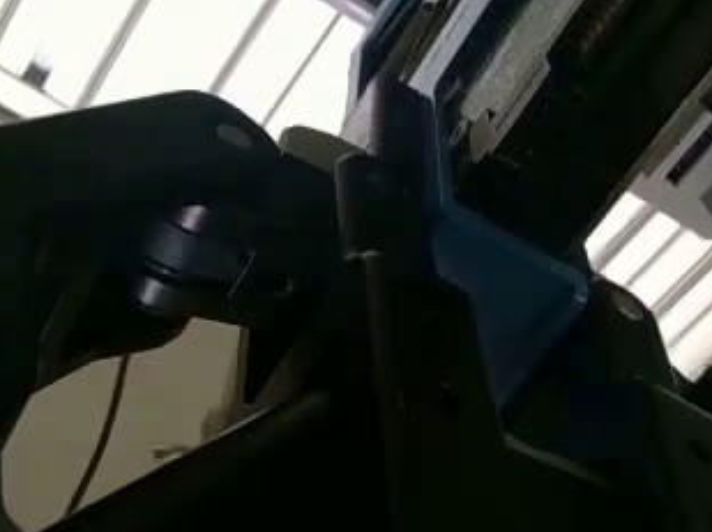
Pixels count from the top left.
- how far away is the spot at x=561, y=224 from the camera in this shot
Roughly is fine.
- About 13 centimeters.
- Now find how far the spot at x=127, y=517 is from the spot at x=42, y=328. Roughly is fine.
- About 2 centimeters.
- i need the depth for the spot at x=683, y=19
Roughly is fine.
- About 13 centimeters.
